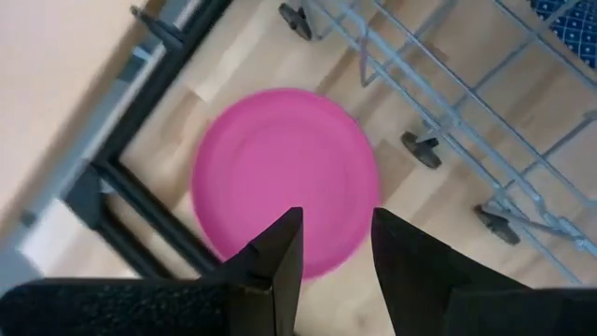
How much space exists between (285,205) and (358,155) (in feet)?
0.302

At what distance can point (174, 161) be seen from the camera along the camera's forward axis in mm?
352

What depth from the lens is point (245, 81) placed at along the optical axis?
1.097 feet

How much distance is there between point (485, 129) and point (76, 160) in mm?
471

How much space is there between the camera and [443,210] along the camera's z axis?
0.296 m

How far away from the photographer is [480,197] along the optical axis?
289 millimetres

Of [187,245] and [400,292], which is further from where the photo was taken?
[187,245]

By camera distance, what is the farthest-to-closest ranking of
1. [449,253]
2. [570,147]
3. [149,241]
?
[149,241], [570,147], [449,253]

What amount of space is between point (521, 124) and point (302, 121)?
209 mm

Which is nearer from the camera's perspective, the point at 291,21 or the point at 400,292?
the point at 400,292

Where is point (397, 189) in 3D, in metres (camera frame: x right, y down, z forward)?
(0.097, 0.019, 0.304)

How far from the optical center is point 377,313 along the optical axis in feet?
1.013

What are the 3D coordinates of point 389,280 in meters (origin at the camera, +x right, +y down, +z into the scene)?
(0.025, 0.031, 0.086)

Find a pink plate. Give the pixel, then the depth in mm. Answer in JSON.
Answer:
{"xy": [279, 160], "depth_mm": 322}

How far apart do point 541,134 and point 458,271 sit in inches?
11.53

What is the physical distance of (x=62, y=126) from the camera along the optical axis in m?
0.388

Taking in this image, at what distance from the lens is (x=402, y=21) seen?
301mm

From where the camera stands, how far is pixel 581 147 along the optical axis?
272 millimetres
